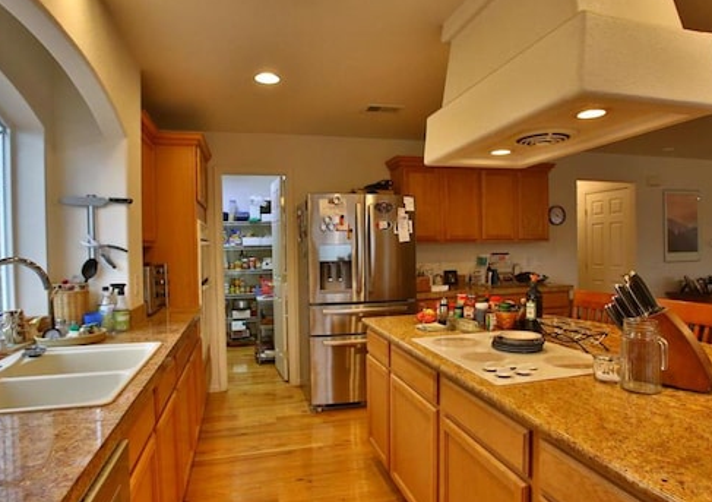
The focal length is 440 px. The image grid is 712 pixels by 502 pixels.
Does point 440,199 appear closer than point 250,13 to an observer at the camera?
No

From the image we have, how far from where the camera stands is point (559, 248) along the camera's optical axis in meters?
4.96

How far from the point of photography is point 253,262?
19.8ft

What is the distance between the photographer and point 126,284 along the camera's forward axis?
246cm

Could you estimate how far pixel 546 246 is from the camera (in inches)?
194

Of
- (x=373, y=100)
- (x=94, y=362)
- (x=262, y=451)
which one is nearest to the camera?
(x=94, y=362)

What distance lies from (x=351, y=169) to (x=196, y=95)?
1.64 metres

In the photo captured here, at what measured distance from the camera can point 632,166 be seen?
5.33 metres

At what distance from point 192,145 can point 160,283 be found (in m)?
1.03

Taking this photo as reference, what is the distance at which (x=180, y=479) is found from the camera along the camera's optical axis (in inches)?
79.4

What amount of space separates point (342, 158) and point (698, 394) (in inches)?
144

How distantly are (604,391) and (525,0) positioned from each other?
56.1 inches

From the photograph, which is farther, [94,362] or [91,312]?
[91,312]

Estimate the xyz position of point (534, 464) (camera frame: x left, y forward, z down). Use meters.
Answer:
(-0.46, 1.09, 0.55)

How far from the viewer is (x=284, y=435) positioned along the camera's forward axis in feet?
9.87

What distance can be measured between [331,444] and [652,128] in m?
2.48

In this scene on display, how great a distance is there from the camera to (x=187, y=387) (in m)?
2.35

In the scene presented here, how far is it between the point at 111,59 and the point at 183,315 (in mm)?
1453

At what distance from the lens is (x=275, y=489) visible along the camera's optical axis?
2.31 meters

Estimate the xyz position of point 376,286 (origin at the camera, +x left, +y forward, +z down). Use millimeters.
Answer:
(-173, 3651, 297)

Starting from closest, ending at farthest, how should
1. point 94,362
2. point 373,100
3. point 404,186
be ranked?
point 94,362 → point 373,100 → point 404,186

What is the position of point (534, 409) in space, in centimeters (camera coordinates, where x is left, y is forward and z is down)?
(-46, 110, 41)
